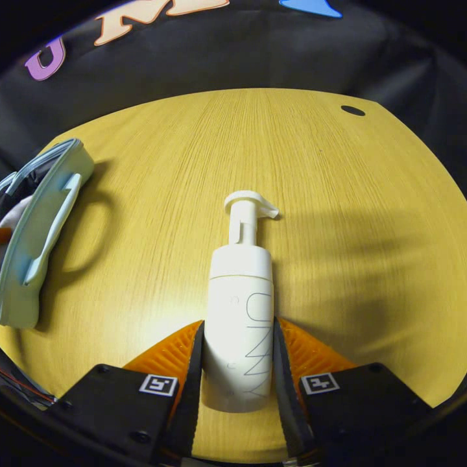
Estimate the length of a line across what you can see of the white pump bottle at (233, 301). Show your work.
Physical span ≈ 4.3 cm
Endpoints: (207, 300), (273, 303)
Span in the image = √((273 − 207)² + (303 − 300)²) = 66 px
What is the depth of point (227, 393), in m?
0.09
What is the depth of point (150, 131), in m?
0.30
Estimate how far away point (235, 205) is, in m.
0.17
